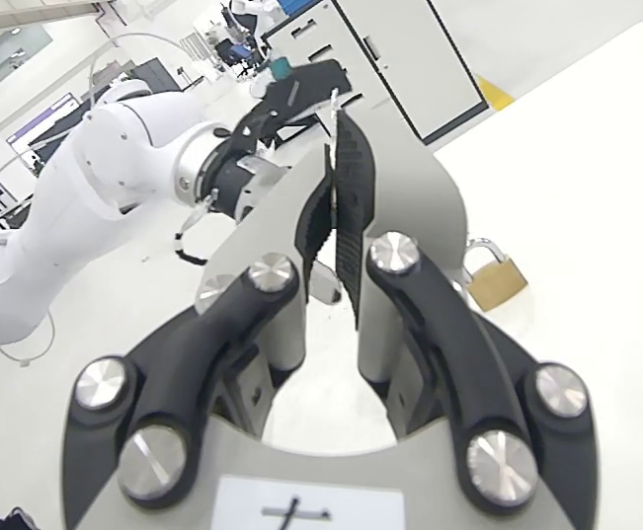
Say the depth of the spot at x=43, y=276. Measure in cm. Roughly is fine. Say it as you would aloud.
Fifty-one centimetres
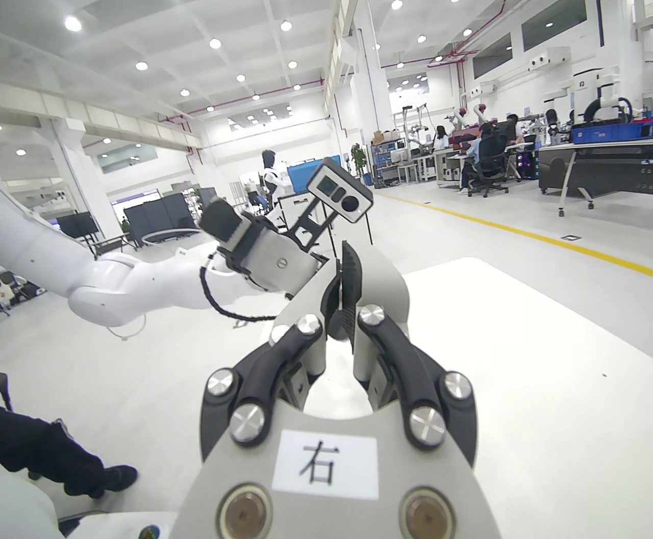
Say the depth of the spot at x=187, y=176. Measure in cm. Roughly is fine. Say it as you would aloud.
Six hundred seventy-six centimetres
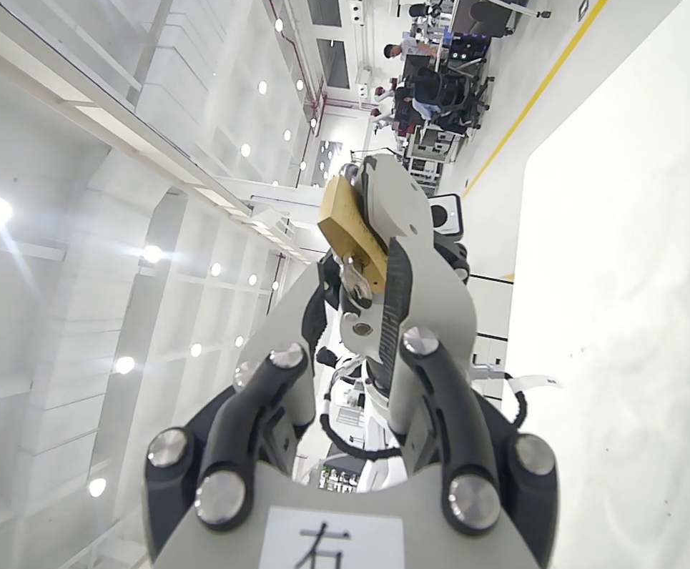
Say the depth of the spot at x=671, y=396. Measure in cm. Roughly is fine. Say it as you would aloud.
Twenty-nine centimetres
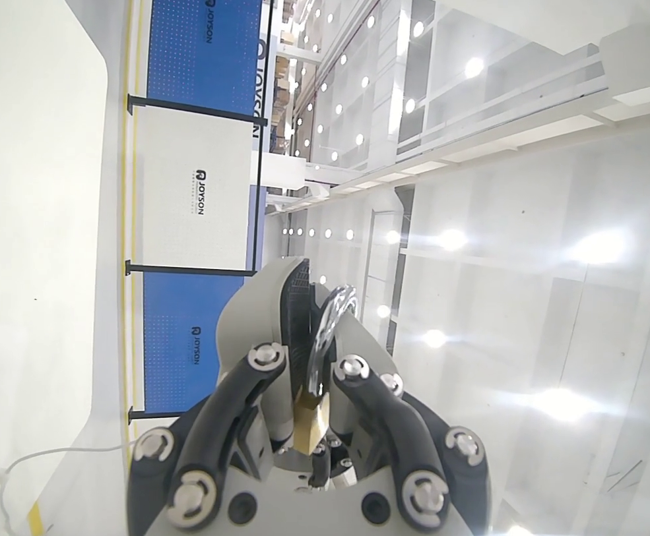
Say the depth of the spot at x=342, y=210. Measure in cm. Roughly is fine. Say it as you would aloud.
Nine hundred thirty-two centimetres
